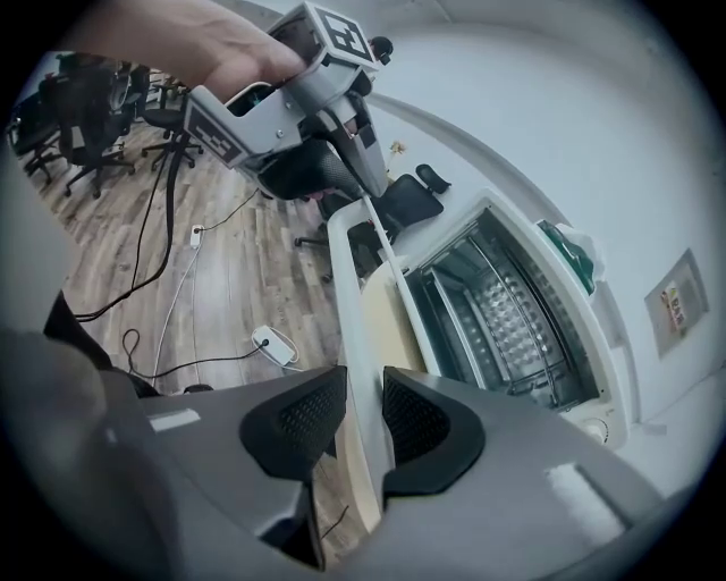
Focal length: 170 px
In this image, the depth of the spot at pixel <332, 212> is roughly 1023 mm.
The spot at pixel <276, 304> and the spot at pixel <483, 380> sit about 1000 mm from each other.
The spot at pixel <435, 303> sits 344 mm from the camera.
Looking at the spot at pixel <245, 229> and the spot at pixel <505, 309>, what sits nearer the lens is the spot at pixel <505, 309>.
